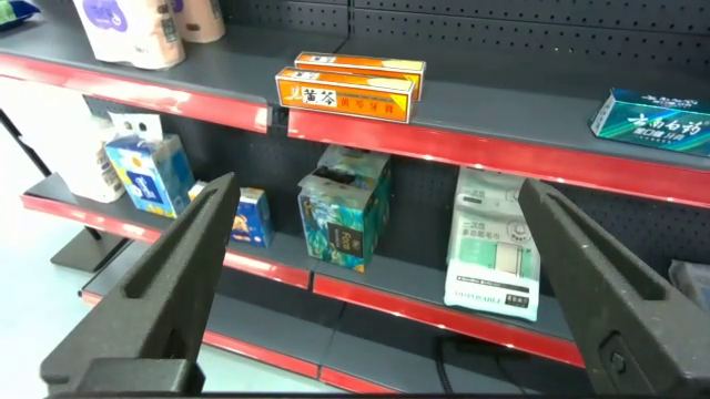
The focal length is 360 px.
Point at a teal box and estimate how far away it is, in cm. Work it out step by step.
Pixel: (651, 121)
Opposite edges: (648, 145), (657, 96)
Span in the image = sqrt((657 - 648)^2 + (145 - 96)^2) = 50 px
Physical span: about 5.6 cm
Distance = focal length * physical span / span in the image = 360 * 5.6 / 50 = 40.3 cm
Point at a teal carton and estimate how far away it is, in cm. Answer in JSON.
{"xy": [252, 231], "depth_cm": 77.8}
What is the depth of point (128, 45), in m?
0.56
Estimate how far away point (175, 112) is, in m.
0.55
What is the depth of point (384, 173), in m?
0.74
